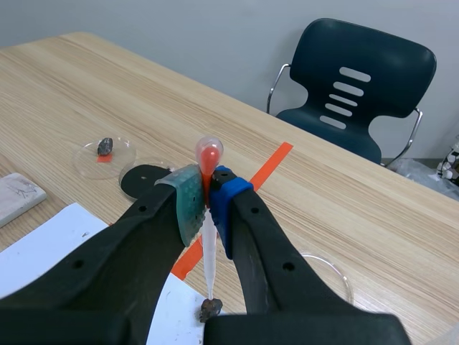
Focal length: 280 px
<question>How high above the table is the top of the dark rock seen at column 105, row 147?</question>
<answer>21 millimeters</answer>
